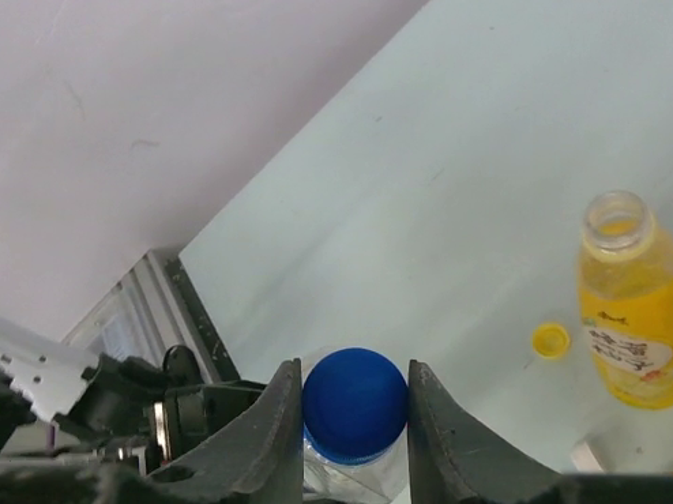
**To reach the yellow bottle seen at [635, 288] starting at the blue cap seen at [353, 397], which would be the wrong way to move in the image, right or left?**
left

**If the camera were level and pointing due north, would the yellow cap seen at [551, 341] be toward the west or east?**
east

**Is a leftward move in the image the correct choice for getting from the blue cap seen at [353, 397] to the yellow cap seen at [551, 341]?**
no

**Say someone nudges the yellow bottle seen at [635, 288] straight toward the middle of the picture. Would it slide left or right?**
left

